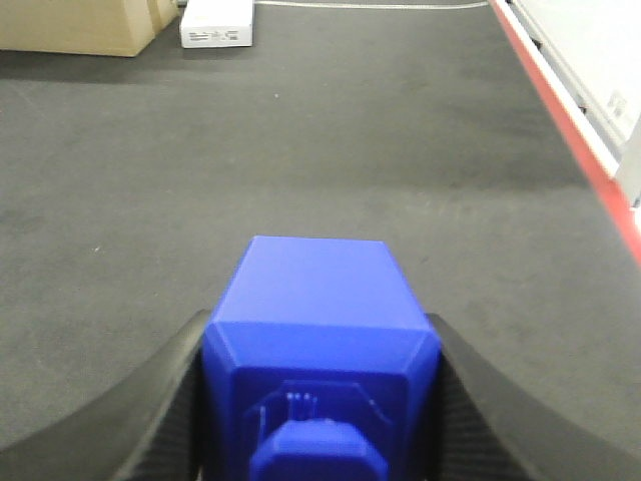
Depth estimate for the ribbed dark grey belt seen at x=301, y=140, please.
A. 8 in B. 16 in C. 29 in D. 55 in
C.
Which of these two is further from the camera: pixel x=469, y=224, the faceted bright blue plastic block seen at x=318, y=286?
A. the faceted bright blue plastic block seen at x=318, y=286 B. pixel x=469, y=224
B.
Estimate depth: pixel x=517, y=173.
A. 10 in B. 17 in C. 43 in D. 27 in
D.
